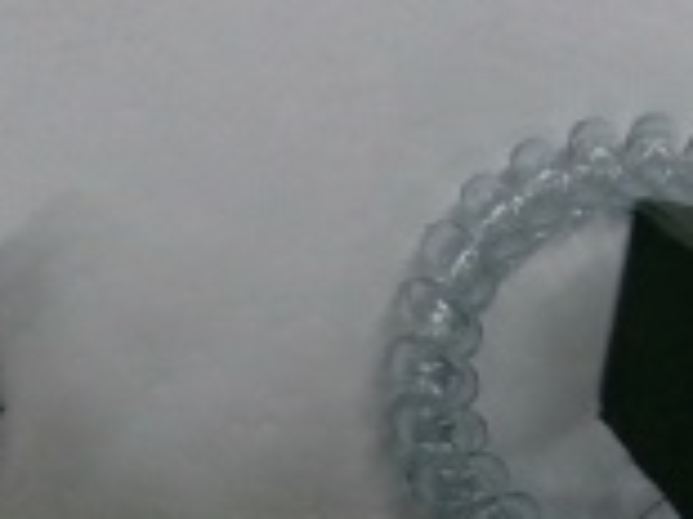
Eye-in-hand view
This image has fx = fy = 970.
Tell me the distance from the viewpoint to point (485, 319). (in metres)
about 0.108 metres
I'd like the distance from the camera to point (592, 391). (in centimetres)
about 10.9 centimetres
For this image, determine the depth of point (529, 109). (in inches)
about 4.4 inches
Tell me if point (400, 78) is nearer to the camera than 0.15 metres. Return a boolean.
true
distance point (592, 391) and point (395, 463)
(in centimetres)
about 2.3 centimetres
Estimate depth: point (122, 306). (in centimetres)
about 10.5 centimetres
